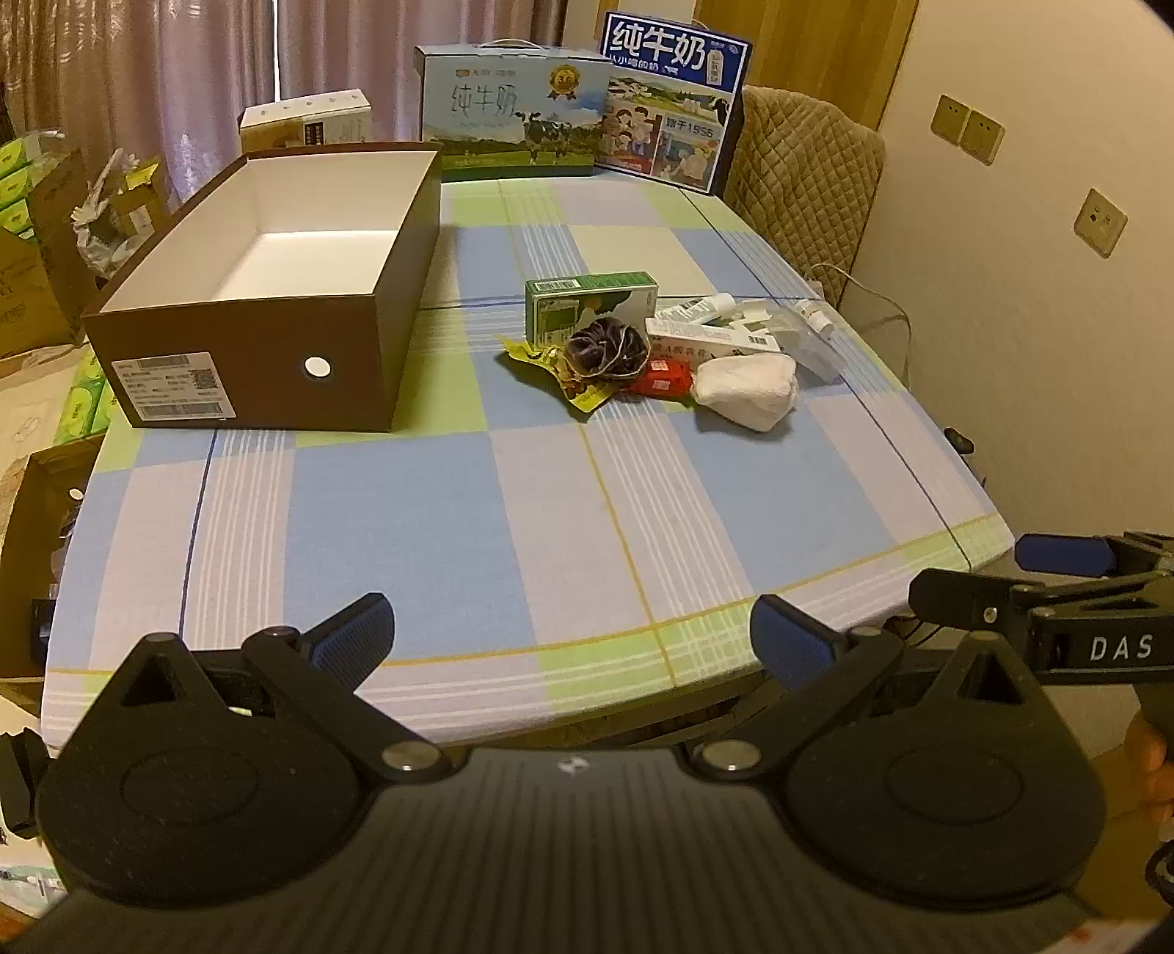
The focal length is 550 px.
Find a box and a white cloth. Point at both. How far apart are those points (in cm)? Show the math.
Box: at (503, 107), depth: about 62.2 cm
White cloth: at (748, 389), depth: about 38.6 cm
Offset in the image plane: about 48.2 cm
Depth offset = 62.2 - 38.6 = 23.6 cm
Distance = sqrt(offset in the image plane^2 + depth offset^2) = sqrt(48.2^2 + 23.6^2) = 53.7 cm
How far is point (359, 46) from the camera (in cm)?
109.8
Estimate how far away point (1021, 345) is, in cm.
69.9
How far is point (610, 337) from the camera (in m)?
0.409
